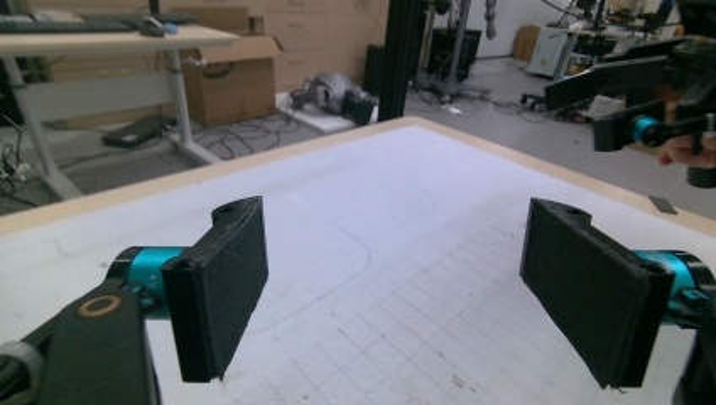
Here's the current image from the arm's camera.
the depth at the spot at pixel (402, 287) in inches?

The camera is 11.9 inches from the spot at pixel (402, 287).

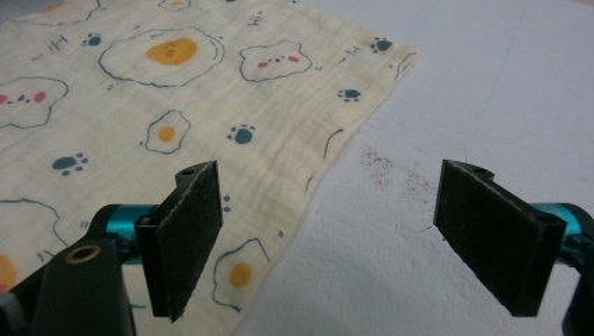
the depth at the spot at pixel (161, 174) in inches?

The camera is 6.3 inches from the spot at pixel (161, 174).

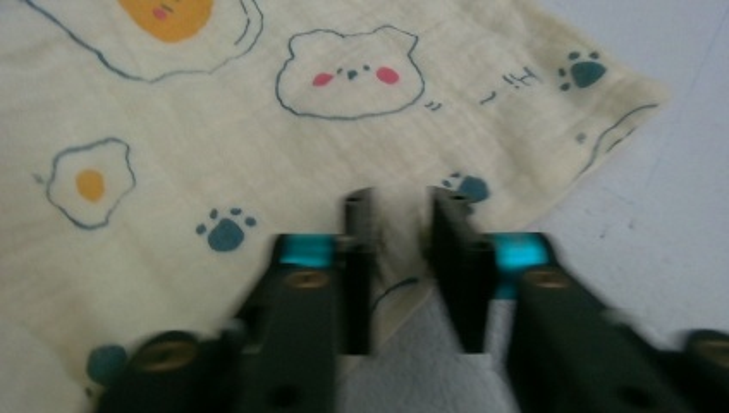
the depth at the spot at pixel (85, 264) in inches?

The camera is 3.6 inches from the spot at pixel (85, 264).

